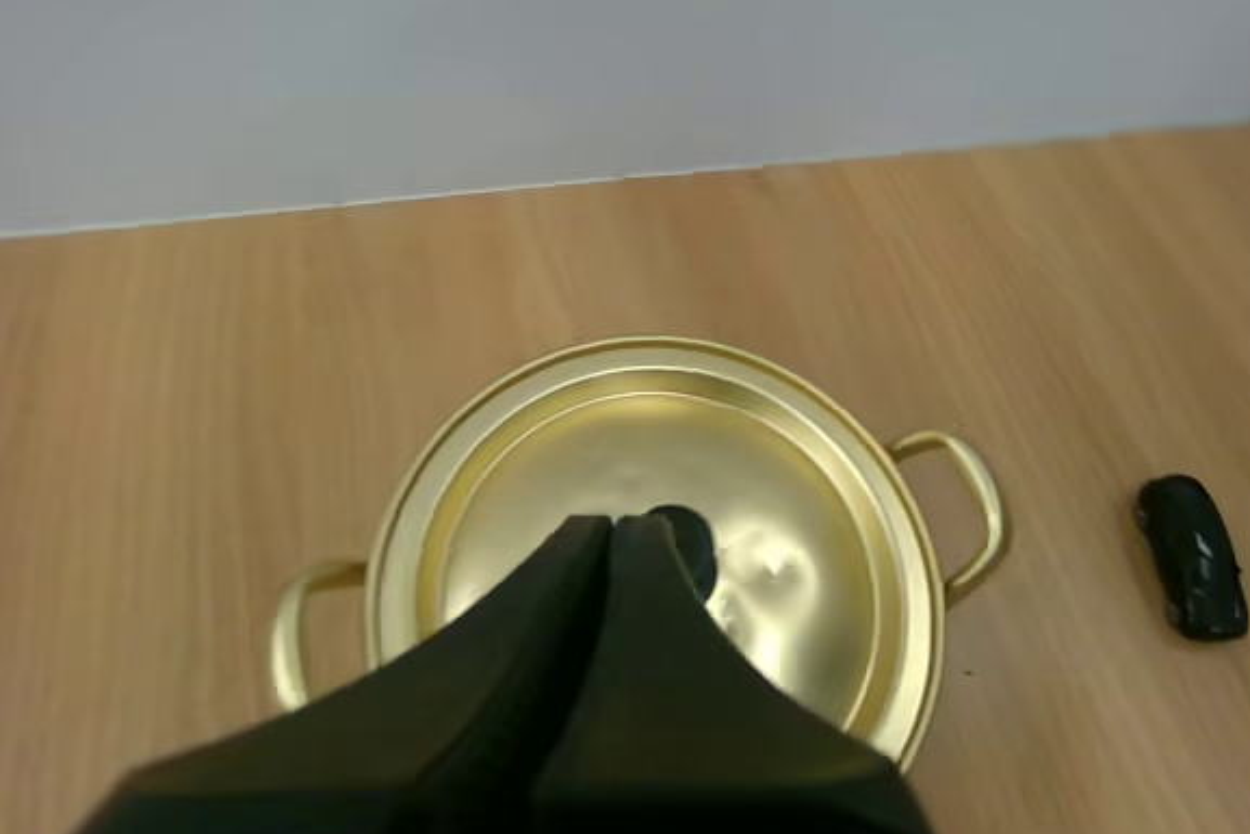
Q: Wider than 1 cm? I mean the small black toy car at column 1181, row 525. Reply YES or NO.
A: YES
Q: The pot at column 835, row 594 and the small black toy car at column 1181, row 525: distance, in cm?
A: The distance is about 17.9 cm.
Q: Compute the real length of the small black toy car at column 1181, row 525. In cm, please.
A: It's about 6.6 cm long.
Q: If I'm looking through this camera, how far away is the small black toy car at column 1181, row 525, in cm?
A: Around 34.7 cm.
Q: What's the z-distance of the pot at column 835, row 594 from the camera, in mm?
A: The depth is 260 mm.
